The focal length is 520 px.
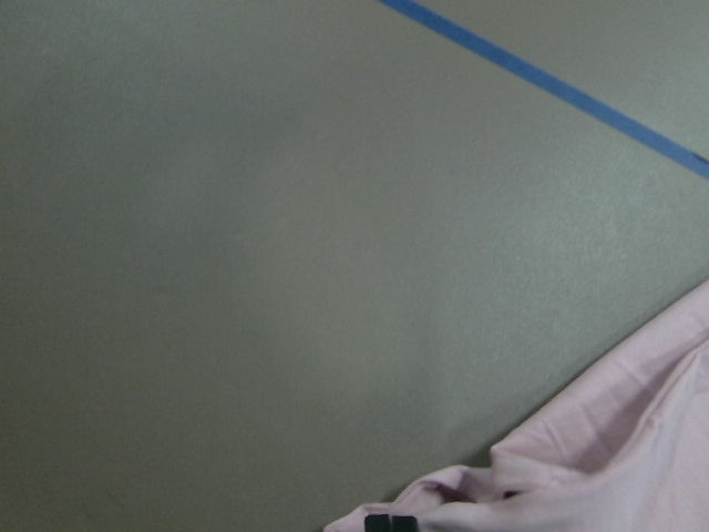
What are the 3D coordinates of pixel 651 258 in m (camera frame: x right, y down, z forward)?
(0.126, -0.004, 0.218)

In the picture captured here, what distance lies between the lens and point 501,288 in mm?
204

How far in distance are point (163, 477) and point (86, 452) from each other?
2.5 centimetres

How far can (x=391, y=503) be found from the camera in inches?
6.77

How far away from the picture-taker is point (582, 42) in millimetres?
252

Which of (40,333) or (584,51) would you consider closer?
(40,333)

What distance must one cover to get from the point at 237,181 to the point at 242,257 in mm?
31

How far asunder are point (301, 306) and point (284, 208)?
0.04 m

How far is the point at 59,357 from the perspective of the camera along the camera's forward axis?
170 mm

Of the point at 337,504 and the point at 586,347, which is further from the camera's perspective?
the point at 586,347

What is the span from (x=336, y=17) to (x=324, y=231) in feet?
0.34

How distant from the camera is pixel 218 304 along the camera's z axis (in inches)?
7.26

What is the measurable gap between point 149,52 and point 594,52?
206mm

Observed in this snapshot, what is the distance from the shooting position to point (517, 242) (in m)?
0.21

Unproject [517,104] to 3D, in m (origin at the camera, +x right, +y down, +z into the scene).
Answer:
(0.074, -0.075, 0.234)

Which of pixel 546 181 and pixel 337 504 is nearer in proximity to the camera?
pixel 337 504

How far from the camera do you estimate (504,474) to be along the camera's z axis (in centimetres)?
17.7

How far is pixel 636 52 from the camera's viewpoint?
25.5cm

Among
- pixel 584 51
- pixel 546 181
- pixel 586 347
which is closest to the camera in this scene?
pixel 586 347

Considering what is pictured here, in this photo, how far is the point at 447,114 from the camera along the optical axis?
226 millimetres

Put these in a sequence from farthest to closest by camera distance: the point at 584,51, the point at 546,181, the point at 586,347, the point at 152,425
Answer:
the point at 584,51
the point at 546,181
the point at 586,347
the point at 152,425

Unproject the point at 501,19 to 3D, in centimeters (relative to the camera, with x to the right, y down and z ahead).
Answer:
(7.0, -12.0, 24.8)

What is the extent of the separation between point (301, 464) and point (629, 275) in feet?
0.50
